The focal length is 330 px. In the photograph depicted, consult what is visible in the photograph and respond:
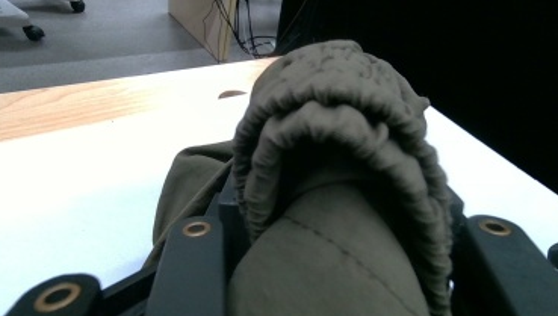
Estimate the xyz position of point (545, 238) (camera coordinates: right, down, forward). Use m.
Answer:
(0.269, 0.081, 0.318)

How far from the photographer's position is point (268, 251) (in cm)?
6.4

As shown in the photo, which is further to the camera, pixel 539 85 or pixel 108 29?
pixel 108 29

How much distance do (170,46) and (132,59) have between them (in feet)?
0.744

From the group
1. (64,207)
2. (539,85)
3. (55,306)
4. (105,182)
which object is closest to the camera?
(55,306)

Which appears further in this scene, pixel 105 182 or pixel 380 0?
pixel 380 0

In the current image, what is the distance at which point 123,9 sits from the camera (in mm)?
1812

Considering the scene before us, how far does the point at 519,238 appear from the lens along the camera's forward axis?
0.222 ft

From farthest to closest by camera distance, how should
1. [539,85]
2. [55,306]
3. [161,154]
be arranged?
[539,85] > [161,154] > [55,306]

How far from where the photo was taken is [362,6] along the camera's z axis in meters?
1.327

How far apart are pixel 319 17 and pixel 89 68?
0.961 meters

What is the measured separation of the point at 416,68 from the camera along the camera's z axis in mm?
1171

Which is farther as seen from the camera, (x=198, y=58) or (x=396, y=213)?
(x=198, y=58)

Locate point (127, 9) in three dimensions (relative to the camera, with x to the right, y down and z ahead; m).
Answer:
(-0.830, -0.816, 1.825)

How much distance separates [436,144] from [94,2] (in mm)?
2004

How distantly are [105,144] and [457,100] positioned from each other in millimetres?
1072

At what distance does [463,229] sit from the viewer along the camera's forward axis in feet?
0.240

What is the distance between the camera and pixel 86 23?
161.6 cm

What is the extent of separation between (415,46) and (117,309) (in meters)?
1.293

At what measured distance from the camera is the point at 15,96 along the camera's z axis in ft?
1.058

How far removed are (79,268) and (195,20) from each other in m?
1.684

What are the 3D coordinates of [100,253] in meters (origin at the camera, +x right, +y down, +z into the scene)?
(-0.113, 0.061, 0.212)

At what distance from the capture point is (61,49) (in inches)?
55.58
